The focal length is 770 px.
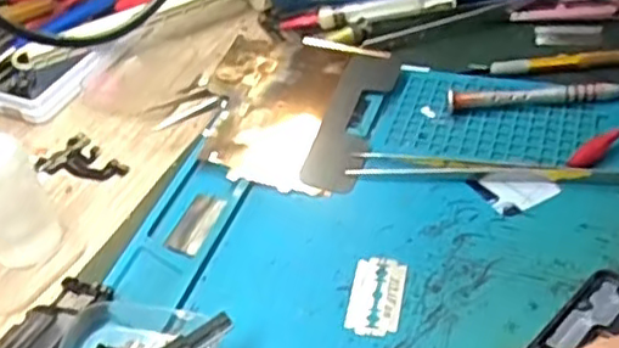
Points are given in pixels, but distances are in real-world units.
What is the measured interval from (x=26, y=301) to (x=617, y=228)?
0.897ft

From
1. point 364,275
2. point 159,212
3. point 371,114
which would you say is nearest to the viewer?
point 364,275

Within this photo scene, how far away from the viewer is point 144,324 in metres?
0.326

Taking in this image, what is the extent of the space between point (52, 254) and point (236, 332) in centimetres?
11.5

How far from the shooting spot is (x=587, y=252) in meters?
0.337

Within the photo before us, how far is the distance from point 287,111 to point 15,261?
0.160 m

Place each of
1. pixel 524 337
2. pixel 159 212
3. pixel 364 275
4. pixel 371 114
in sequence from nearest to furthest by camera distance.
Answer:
pixel 524 337 < pixel 364 275 < pixel 159 212 < pixel 371 114

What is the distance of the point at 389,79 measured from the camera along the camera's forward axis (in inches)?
17.42

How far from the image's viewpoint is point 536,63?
0.444m

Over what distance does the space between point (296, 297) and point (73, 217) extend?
135 millimetres

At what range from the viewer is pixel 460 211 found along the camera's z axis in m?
0.364

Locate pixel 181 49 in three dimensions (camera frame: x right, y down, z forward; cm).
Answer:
(-8.3, -8.1, 49.4)

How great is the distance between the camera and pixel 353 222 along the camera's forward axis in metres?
0.367

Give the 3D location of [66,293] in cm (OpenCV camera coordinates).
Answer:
(-11.3, 5.5, 35.2)

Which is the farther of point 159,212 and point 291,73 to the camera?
point 291,73

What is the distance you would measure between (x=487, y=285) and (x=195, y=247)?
0.136 metres

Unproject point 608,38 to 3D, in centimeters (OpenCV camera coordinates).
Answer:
(17.5, -7.9, 45.2)

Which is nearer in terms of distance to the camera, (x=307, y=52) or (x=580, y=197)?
(x=580, y=197)

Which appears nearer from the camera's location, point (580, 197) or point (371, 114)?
point (580, 197)

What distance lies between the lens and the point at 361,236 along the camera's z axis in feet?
1.179

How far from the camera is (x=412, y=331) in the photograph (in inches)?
12.46

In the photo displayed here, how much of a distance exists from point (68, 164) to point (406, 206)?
0.194 m

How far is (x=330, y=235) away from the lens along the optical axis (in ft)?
1.188
